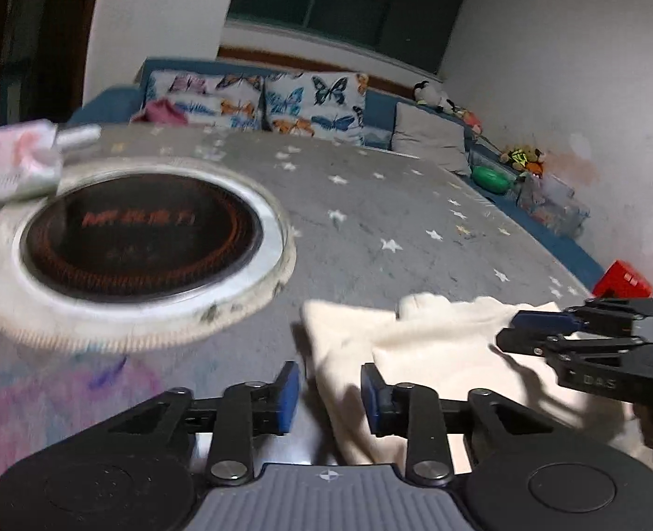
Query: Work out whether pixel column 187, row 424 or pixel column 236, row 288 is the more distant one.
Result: pixel column 236, row 288
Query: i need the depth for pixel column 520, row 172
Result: 2049 mm
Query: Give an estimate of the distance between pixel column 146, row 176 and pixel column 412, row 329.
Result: 336 mm
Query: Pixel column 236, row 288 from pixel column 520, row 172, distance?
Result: 2374 mm
